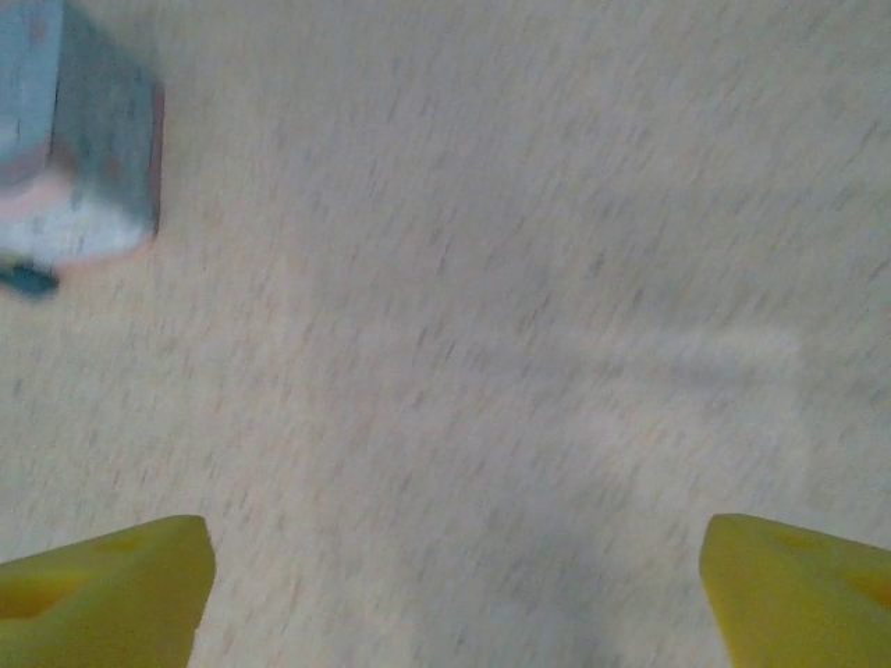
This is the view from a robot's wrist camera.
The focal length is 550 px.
Q1. How far ahead of the fingertips, in the direction they point, is the padlock at (28, 279)?
A1. About 23.4 centimetres.

Q2. Before grasping the padlock at (28, 279), should you move the gripper right?
A2. No

